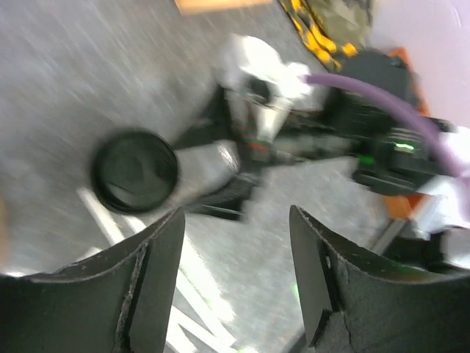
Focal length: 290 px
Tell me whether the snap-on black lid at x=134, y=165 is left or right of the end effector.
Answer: Left.
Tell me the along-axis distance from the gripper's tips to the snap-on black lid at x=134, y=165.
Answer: Approximately 10.7 centimetres.
